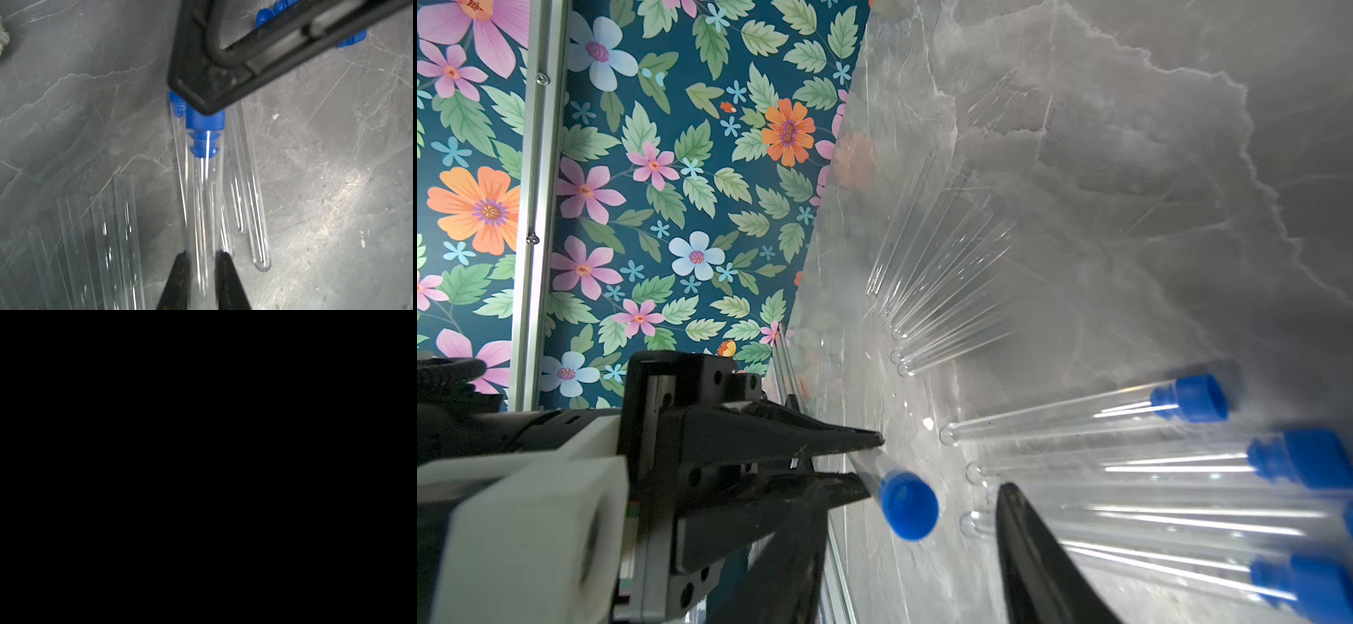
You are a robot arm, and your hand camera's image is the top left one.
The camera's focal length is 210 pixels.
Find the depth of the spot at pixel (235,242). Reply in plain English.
That's 0.176 meters.
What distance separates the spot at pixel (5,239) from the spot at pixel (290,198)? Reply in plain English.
roughly 0.252 meters
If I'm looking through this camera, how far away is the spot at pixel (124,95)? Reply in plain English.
Maybe 0.199 meters.
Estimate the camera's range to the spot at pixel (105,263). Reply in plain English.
Depth: 0.184 meters.
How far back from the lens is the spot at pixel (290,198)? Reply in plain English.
I'd say 0.175 meters.
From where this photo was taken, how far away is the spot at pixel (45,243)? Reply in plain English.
Looks like 0.190 meters.
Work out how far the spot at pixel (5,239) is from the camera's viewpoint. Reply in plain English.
0.194 meters, roughly.
